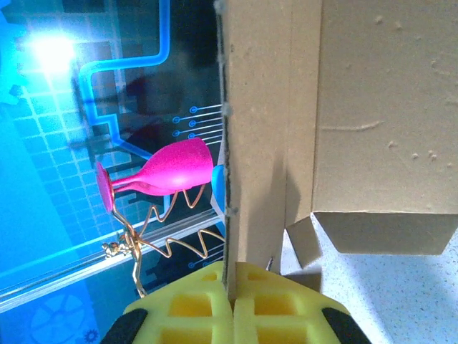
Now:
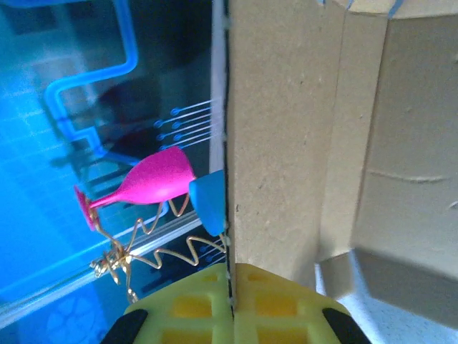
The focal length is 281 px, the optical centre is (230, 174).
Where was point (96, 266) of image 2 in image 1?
[107, 248]
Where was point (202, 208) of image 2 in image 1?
[223, 193]
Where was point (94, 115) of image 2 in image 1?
[119, 102]
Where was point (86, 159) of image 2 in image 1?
[102, 146]
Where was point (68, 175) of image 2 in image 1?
[82, 160]
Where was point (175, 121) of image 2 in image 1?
[191, 119]
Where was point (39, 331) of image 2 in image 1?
[23, 327]
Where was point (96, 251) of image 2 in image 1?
[94, 247]
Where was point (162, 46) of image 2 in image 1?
[192, 43]
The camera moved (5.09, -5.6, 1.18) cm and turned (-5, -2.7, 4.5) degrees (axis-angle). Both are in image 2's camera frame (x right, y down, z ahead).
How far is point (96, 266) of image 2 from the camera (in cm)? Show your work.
Same point in image 1: (107, 248)
Lens distortion: small
Corrected for the turn = (107, 248) rotated by (5, 2.7, -4.5) degrees = (130, 230)
Shift in y = 230 − 266 = -36 px
Pixels from centre = 230 − 174 = 56 px
Depth = (focal length × move down − pixels from centre × move ahead) ÷ shift = (281 × (-5.6) − 56 × 1.18) ÷ (-36) = (-1573.6 − 66.08) ÷ (-36) = -1639.68 ÷ (-36) = 45.5 cm
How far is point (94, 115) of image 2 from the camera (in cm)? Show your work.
Same point in image 1: (119, 102)
Lens distortion: small
Corrected for the turn = (119, 102) rotated by (5, 2.7, -4.5) degrees = (125, 85)
Shift in x = 125 − 94 = 31 px
Pixels from centre = 125 − 230 = -105 px
Depth = (focal length × move right − pixels from centre × move ahead) ÷ shift = (281 × 5.09 − (-105) × 1.18) ÷ 31 = (1430.29 − (-123.9)) ÷ 31 = 1554.19 ÷ 31 = 50.1 cm
